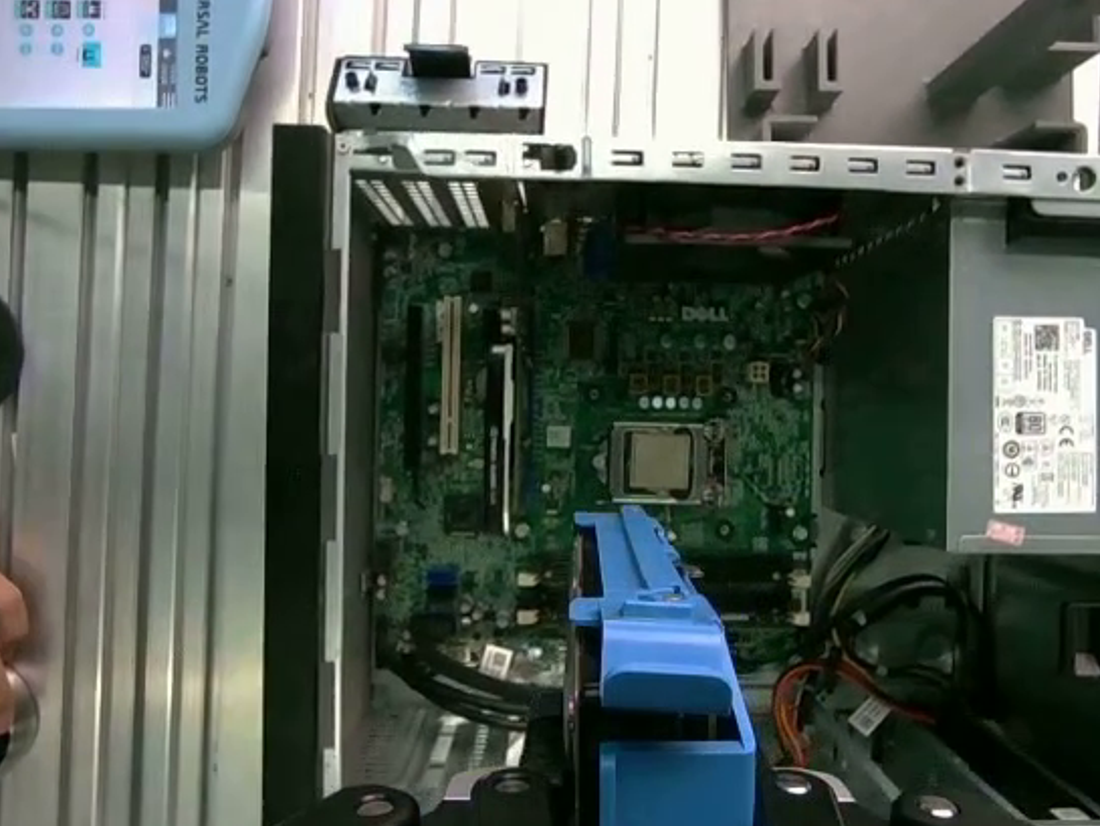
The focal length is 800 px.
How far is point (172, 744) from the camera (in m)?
0.453
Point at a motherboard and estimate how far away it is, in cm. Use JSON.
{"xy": [554, 388], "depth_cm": 44.5}
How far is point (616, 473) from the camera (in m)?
0.441
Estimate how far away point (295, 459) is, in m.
0.286
